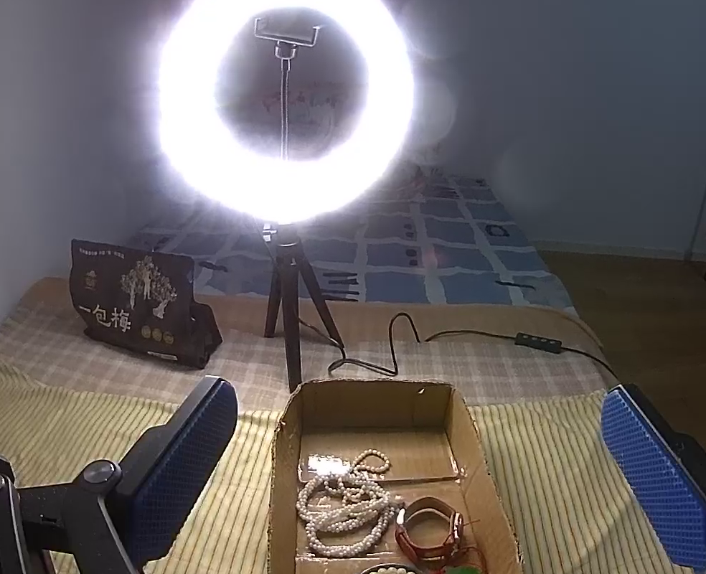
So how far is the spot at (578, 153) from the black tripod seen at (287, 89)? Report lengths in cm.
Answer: approx. 159.6 centimetres
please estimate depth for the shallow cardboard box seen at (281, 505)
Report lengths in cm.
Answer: approx. 33.3 centimetres
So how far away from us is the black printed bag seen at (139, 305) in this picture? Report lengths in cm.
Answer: approx. 54.4 centimetres
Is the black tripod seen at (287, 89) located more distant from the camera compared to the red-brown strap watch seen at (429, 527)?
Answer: yes
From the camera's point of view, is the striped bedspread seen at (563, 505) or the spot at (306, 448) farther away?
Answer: the spot at (306, 448)
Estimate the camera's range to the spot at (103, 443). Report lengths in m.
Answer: approx. 0.420 metres
